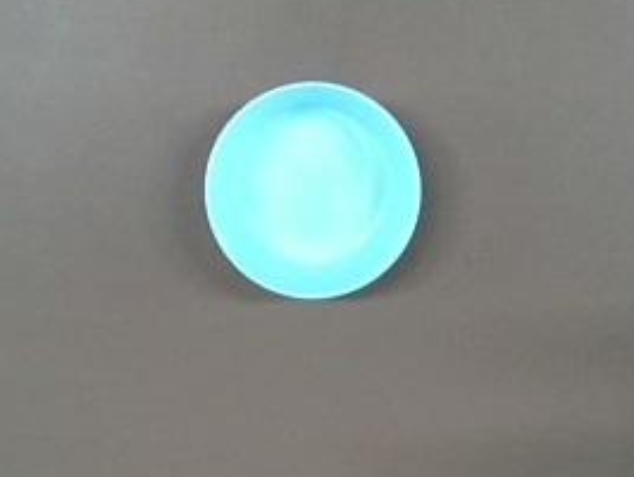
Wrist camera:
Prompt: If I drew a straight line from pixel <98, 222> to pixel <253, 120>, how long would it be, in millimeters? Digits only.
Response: 116

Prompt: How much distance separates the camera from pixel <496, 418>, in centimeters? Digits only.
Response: 57.3

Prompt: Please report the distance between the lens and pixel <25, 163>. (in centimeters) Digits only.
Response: 55.8

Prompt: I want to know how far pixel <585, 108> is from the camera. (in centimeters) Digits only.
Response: 55.2

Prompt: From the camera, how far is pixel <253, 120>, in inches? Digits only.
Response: 21.1

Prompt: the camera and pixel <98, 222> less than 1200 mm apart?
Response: yes

